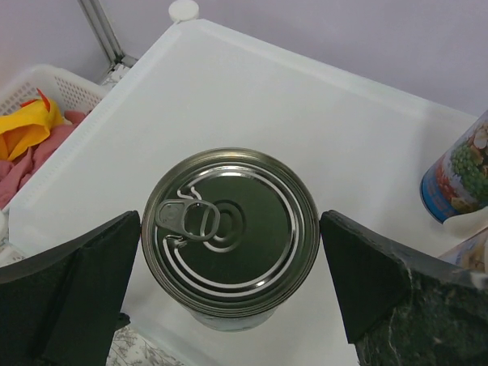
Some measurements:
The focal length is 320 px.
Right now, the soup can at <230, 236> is 1.1 cm from the gripper tips.
